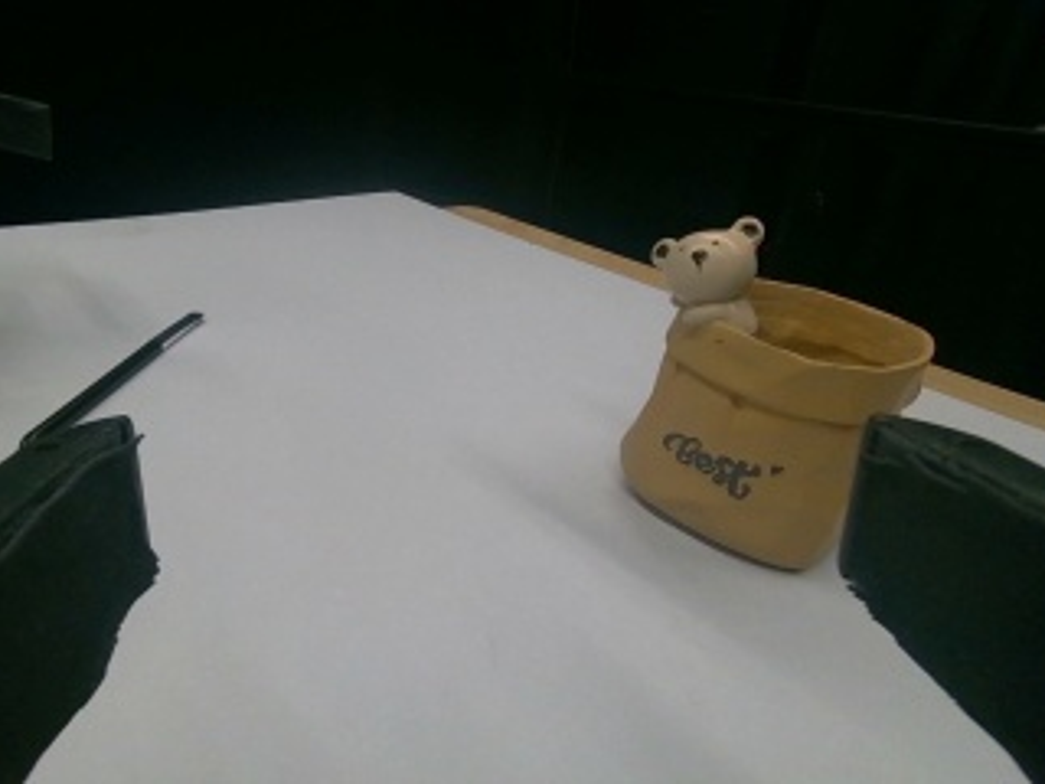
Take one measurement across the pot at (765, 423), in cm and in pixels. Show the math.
Physical size ≈ 9.8 cm
Opposite edges: (672, 520), (802, 289)
Size in the image = √((802 - 672)² + (520 - 289)²) = 265 px
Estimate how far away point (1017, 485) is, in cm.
6.8
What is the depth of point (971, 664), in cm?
7.2
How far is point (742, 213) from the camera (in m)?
1.48
